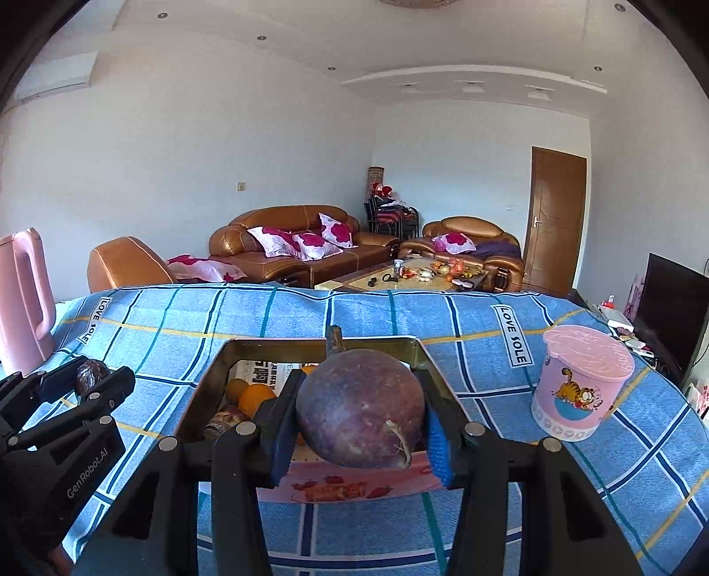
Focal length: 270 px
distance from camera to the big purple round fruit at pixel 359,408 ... 7.8 centimeters
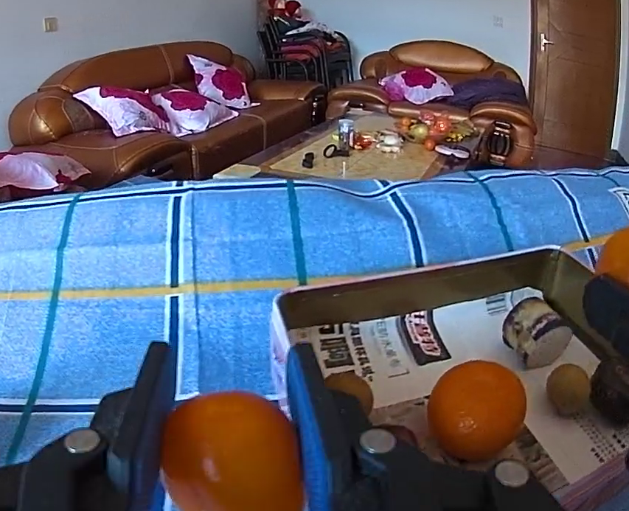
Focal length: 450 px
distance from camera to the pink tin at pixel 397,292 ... 25.1 centimeters
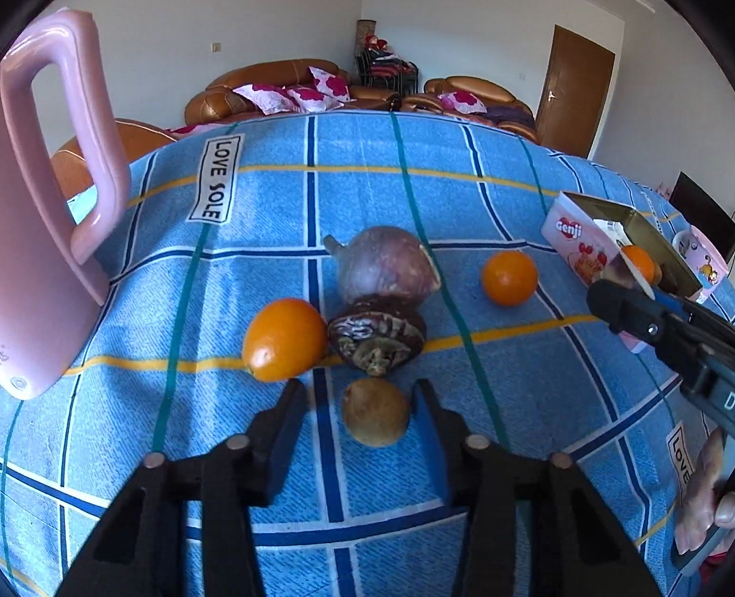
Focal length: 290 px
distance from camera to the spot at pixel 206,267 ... 16.2 centimeters
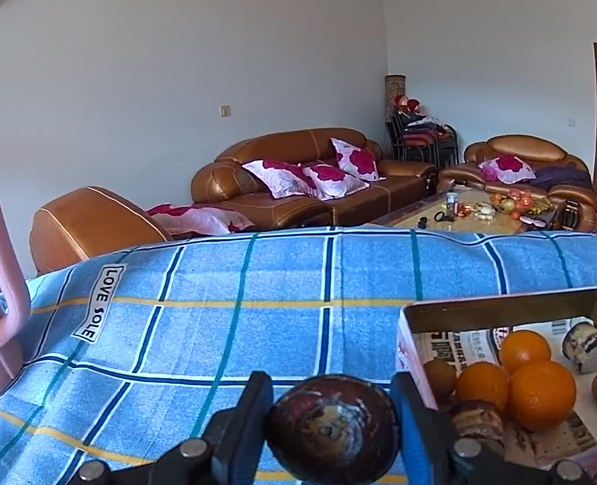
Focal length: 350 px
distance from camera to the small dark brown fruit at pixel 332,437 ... 8.6 centimeters
